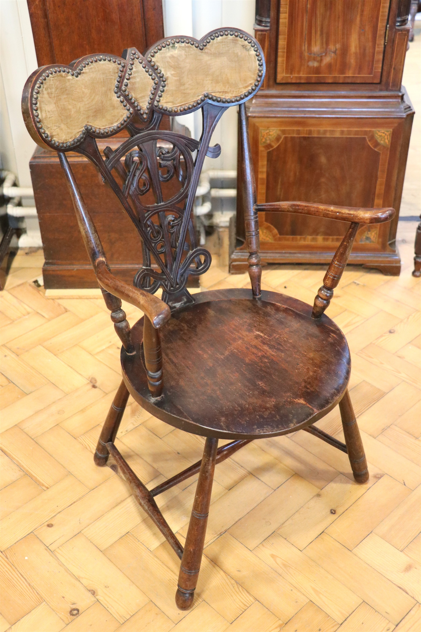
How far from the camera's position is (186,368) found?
1.52 meters

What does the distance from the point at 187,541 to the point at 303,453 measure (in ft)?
1.97

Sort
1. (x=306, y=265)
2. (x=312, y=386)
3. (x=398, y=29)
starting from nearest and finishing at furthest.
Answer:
(x=312, y=386), (x=398, y=29), (x=306, y=265)

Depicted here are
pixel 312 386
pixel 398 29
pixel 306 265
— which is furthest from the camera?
pixel 306 265

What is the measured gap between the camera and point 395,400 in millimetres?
2164

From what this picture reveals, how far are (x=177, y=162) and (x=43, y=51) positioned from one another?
0.97m

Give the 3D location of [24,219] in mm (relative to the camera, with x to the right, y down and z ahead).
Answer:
(-882, -459, 2990)

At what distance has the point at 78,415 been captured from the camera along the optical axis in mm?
2117

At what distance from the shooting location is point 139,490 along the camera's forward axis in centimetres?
170

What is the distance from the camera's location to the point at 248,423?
4.45ft

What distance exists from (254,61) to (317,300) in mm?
634

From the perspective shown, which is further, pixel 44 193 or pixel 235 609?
pixel 44 193

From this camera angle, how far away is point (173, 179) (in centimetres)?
240

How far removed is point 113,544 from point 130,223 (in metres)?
1.26

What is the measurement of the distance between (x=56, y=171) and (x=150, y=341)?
4.34ft

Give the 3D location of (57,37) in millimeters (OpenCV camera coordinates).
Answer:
(-538, -977, 2209)

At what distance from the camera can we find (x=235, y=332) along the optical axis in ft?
5.37

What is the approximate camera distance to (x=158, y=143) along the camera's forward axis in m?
2.43

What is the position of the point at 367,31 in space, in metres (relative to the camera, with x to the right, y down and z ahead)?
(0.58, -1.05, 2.32)

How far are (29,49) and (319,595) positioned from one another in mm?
2266

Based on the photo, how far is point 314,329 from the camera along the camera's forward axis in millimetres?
1638

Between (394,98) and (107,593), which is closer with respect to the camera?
(107,593)

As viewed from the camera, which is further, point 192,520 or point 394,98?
point 394,98
